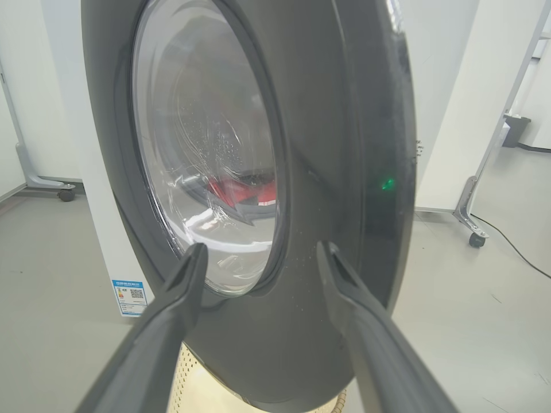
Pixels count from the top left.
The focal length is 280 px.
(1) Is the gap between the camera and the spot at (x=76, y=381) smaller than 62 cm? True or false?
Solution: True.
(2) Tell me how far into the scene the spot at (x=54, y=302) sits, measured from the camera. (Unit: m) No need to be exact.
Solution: 0.52 m or so.
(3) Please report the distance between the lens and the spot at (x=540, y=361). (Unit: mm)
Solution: Around 664 mm.
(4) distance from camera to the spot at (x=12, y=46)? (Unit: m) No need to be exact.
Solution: Its depth is about 0.83 m.
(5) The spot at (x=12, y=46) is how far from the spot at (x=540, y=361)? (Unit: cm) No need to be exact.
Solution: Approximately 174 cm.
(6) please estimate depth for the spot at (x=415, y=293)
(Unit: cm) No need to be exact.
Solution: Approximately 79 cm.
